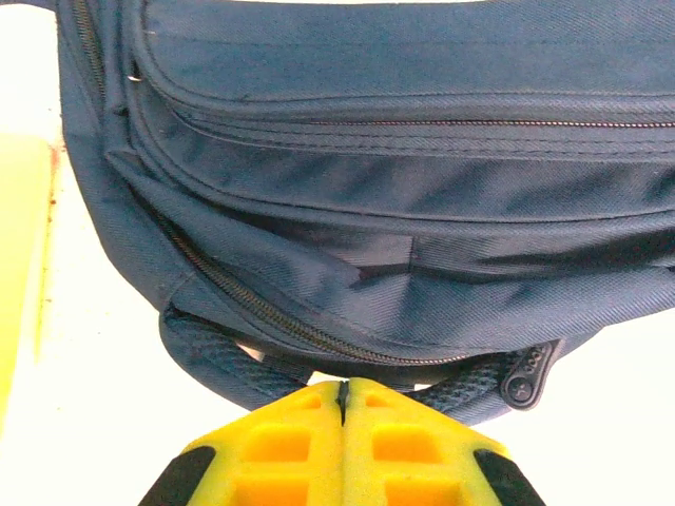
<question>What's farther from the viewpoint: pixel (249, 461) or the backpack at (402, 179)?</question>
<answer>the backpack at (402, 179)</answer>
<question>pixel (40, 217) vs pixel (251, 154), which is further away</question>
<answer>pixel (40, 217)</answer>
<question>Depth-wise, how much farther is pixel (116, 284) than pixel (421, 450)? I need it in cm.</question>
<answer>11.8 centimetres</answer>
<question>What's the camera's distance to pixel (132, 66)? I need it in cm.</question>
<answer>16.3 centimetres</answer>
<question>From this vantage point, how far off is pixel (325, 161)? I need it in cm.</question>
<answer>14.4 centimetres</answer>
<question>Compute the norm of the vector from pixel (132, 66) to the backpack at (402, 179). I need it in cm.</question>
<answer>11.8 centimetres</answer>
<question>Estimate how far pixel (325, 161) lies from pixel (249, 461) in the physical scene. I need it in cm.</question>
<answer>10.5 centimetres</answer>
